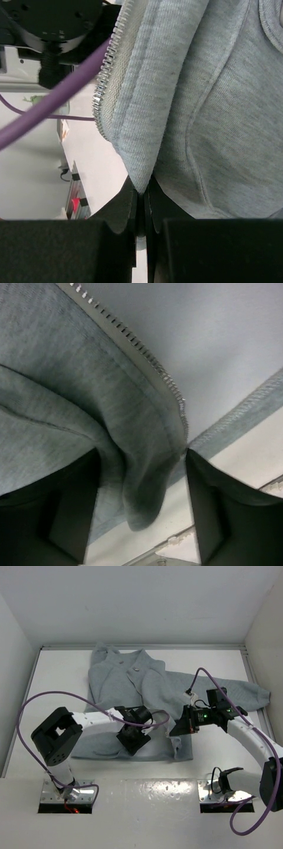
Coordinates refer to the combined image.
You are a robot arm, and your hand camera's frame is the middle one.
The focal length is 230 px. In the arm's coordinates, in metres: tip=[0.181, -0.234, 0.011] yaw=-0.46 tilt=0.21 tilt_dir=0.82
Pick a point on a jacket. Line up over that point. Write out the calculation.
Jacket: at (145, 483)
Going straight down, the gripper lands at: (143, 453)
Offset right in the picture ≈ 0.001 m
Offset up in the picture ≈ -0.013 m
Picture right, in the arm's axes = (cos(yaw), sin(yaw)) = (cos(-0.46), sin(-0.46)) = (0.896, -0.444)
Picture up, in the arm's axes = (-sin(yaw), cos(yaw)) = (0.444, 0.896)
Move = offset right * picture right + offset up * picture up = 0.001 * (0.896, -0.444) + (-0.013) * (0.444, 0.896) = (-0.005, -0.012) m
New position = tip + move = (0.181, -0.234) + (-0.005, -0.012) = (0.176, -0.246) m
Length of the move = sqrt((-0.005)^2 + (-0.012)^2) = 0.013 m
Already lined up (within 0.02 m)? 0.013 < 0.02, so yes
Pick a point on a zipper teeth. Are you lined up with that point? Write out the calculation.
Zipper teeth: at (140, 348)
Going straight down, the gripper lands at: (143, 453)
Offset right in the picture ≈ 0.001 m
Offset up in the picture ≈ 0.068 m
Picture right, in the arm's axes = (cos(yaw), sin(yaw)) = (cos(-0.46), sin(-0.46)) = (0.896, -0.444)
Picture up, in the arm's axes = (-sin(yaw), cos(yaw)) = (0.444, 0.896)
Move = offset right * picture right + offset up * picture up = 0.001 * (0.896, -0.444) + 0.068 * (0.444, 0.896) = (0.031, 0.060) m
New position = tip + move = (0.181, -0.234) + (0.031, 0.060) = (0.212, -0.174) m
Length of the move = sqrt(0.031^2 + 0.060^2) = 0.068 m
Lined up (within 0.02 m)? 0.068 >= 0.02, so no
